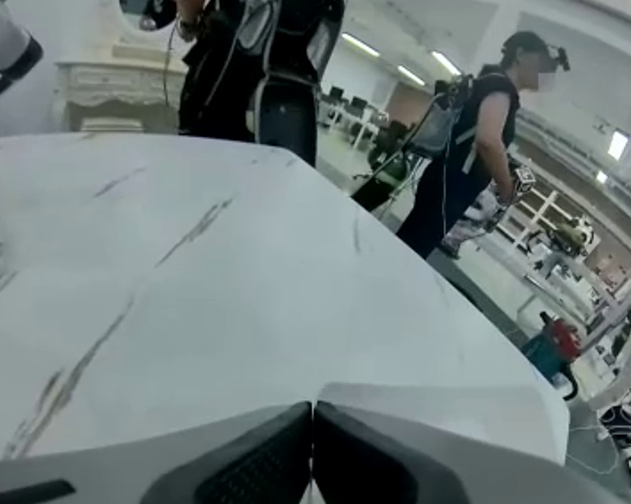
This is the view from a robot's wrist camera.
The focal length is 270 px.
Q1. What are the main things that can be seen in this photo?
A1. There are two people wearing backpack-style gear, a white tabletop with grey veins, a pale dresser-like piece of furniture, ceiling lights, and black gripper jaws at the bottom edge.

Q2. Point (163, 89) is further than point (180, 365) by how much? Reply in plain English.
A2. Along the optical axis, point (163, 89) lies beyond point (180, 365) by 123 cm.

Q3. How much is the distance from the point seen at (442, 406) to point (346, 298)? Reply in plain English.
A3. From the point seen at (442, 406) to point (346, 298) it is 13 cm.

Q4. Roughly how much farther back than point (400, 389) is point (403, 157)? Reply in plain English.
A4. The extra depth of point (403, 157) over point (400, 389) is 91 cm.

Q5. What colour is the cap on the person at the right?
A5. The cap is black.

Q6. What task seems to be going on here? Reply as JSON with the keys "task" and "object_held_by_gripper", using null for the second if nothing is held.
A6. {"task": "no clear manipulation; the gripper is closed over an empty part of a tabletop while people with backpack gear stand nearby", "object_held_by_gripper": null}

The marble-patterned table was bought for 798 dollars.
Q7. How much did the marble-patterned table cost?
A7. 798 dollars

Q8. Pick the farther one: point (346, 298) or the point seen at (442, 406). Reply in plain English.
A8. Comparing how far point (346, 298) and the point seen at (442, 406) are from the camera, the farther is point (346, 298).

